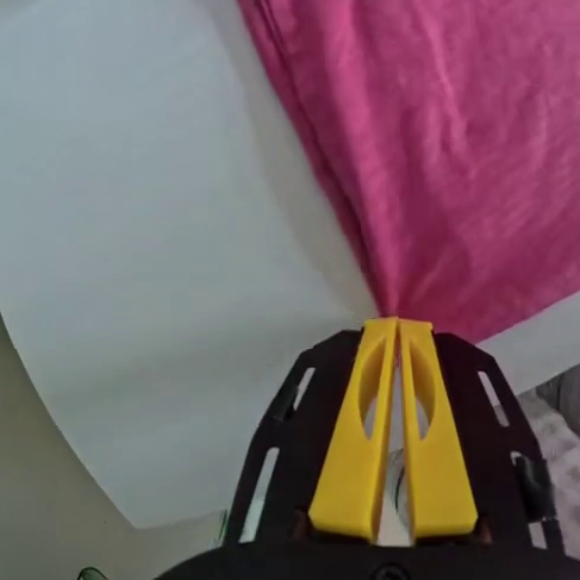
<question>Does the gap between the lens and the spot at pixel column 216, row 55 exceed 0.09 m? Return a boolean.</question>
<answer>True</answer>
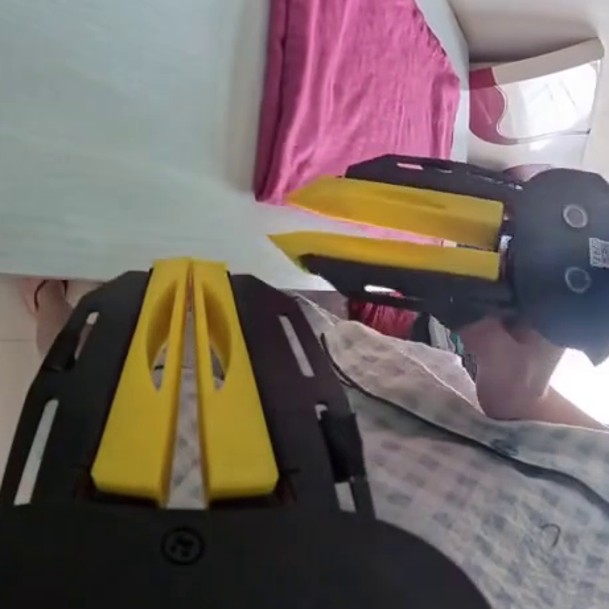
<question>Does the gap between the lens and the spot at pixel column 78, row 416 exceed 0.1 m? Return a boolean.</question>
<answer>False</answer>
